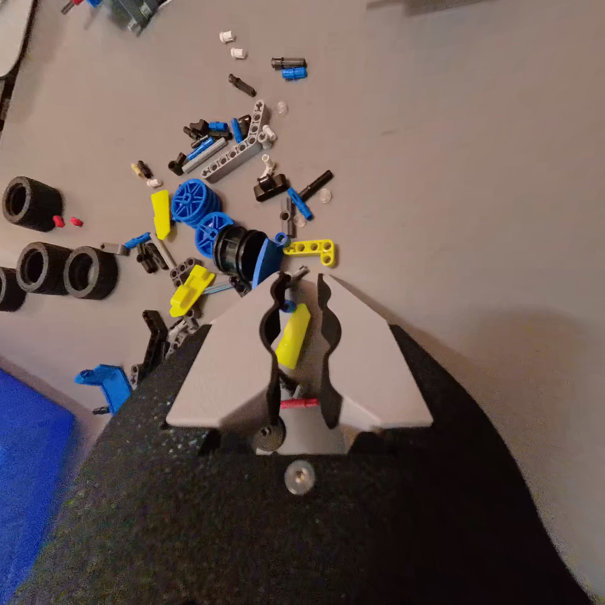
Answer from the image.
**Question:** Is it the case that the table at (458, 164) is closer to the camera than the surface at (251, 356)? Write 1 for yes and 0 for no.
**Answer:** 0

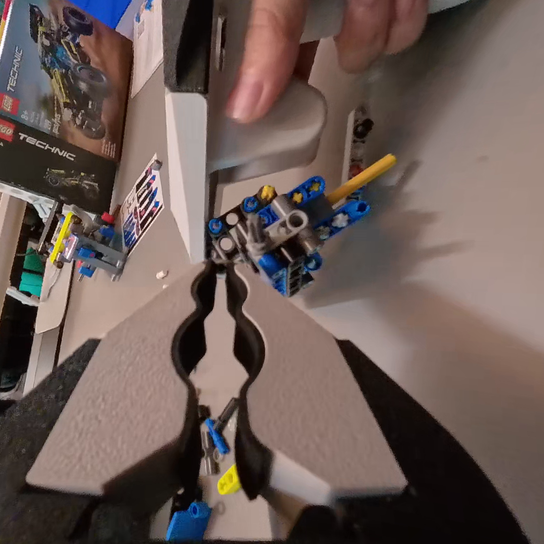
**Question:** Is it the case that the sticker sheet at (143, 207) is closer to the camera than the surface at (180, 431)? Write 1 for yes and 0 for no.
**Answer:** 0

